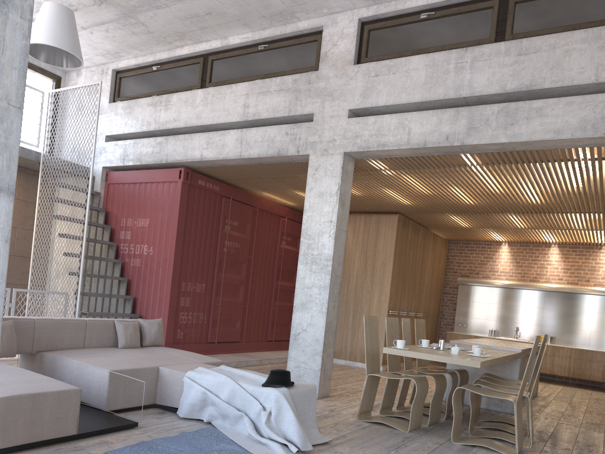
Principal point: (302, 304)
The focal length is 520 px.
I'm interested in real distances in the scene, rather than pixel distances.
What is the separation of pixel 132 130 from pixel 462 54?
5.59m

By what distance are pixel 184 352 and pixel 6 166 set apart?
175 inches

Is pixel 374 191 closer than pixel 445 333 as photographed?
Yes

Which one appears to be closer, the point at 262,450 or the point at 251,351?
the point at 262,450

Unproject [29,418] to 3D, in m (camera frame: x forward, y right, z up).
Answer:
(3.70, -1.95, -0.81)

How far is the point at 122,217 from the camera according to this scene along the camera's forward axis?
9.10 metres

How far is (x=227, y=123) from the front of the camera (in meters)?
7.87

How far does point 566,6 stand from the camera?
557 centimetres

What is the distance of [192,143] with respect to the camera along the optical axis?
8.16 metres

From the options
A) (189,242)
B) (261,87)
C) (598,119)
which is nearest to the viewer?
(598,119)

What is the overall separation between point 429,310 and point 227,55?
7.72 meters

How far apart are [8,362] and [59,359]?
2.47m

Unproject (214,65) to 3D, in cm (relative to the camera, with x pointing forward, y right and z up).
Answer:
(813, -138, 375)

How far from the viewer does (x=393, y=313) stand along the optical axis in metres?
10.8

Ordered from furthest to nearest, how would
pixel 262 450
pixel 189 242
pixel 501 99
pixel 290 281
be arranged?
pixel 290 281, pixel 189 242, pixel 501 99, pixel 262 450

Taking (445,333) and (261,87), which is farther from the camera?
(445,333)

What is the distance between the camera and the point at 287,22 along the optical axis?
728 cm

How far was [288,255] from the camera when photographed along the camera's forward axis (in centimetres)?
1126

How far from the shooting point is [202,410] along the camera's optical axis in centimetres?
501

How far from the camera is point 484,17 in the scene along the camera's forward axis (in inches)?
237

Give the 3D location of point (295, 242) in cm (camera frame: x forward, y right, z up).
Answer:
(1150, -15, 139)

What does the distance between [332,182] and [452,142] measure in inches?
62.7

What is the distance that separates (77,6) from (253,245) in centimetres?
474
